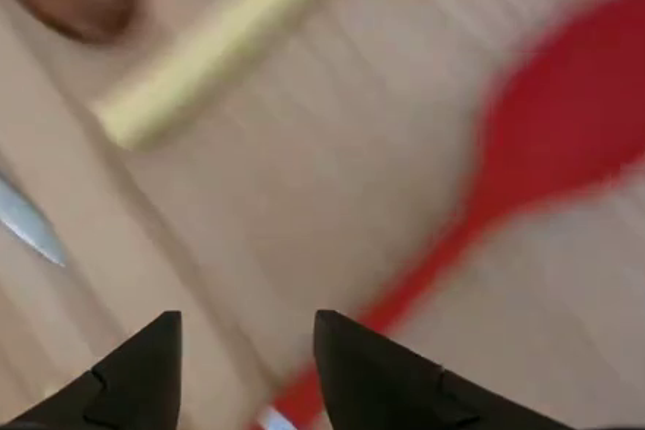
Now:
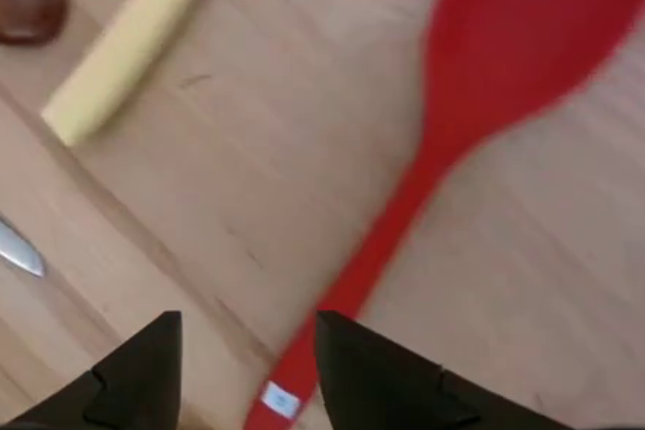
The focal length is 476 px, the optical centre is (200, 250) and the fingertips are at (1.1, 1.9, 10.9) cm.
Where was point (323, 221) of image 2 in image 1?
[351, 263]
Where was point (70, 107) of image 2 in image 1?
[129, 109]
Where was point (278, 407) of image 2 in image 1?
out of view
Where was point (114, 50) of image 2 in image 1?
[188, 64]
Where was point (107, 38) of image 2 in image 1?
[180, 52]
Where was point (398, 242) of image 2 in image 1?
[420, 294]
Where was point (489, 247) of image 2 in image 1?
[508, 318]
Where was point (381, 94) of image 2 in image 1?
[432, 154]
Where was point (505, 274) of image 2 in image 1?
[519, 345]
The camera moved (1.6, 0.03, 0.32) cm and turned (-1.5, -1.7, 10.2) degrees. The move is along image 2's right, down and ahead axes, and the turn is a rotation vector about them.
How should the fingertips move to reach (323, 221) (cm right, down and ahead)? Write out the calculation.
Match in image 1: (351, 263)
Lens distortion: small
Without the rotation = (351, 263) rotated by (1.5, 1.7, -10.2) degrees = (365, 222)
Disparity in x = 365 - 323 = 42 px
Pixels from centre = 365 - 200 = 165 px
Depth = (focal length × move right - pixels from centre × move ahead) / disparity = (476 × 1.6 - 165 × 0.32) / 42 = (761.6 - 52.8) / 42 = 708.8 / 42 = 16.9 cm
Right of the camera = (x - centre x) × depth / focal length = (323 - 200) × 16.9 / 476 = 4.4 cm
Down from the camera = (y - centre y) × depth / focal length = (221 - 250) × 16.9 / 476 = -1.0 cm
From the fingertips = (right, down, depth) - fingertips = (4.4, -1.0, 16.9) - (1.1, 1.9, 10.9) = (3.3, -2.9, 6.0) cm
Between the fingers? no
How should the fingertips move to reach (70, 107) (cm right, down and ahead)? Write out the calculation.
Match in image 1: (129, 109)
Lens distortion: small
Without the rotation = (129, 109) rotated by (1.5, 1.7, -10.2) degrees = (118, 110)
Disparity in x = 118 - 70 = 48 px
Pixels from centre = 118 - 200 = -82 px
Depth = (focal length × move right - pixels from centre × move ahead) / disparity = (476 × 1.6 - (-82) × 0.32) / 48 = (761.6 - (-26.24)) / 48 = 787.84 / 48 = 16.4 cm
Right of the camera = (x - centre x) × depth / focal length = (70 - 200) × 16.4 / 476 = -4.5 cm
Down from the camera = (y - centre y) × depth / focal length = (107 - 250) × 16.4 / 476 = -4.9 cm
From the fingertips = (right, down, depth) - fingertips = (-4.5, -4.9, 16.4) - (1.1, 1.9, 10.9) = (-5.6, -6.8, 5.5) cm
Between the fingers? no
